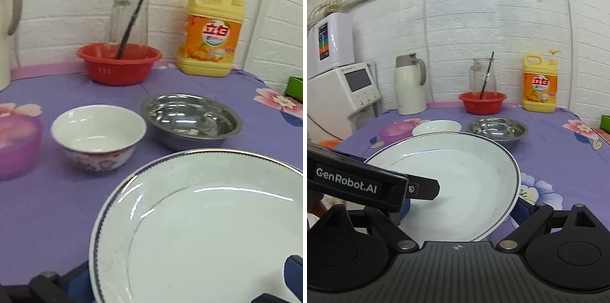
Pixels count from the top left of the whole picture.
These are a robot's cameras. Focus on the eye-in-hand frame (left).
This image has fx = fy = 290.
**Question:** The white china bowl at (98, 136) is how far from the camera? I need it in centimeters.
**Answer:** 36.7

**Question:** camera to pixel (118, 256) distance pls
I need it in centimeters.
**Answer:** 12.7

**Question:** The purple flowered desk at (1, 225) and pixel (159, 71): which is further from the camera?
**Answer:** pixel (159, 71)

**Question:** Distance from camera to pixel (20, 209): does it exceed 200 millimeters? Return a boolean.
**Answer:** True

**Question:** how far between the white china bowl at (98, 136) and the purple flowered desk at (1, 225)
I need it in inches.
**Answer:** 6.6

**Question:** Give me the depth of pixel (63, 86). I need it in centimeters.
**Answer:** 54.6

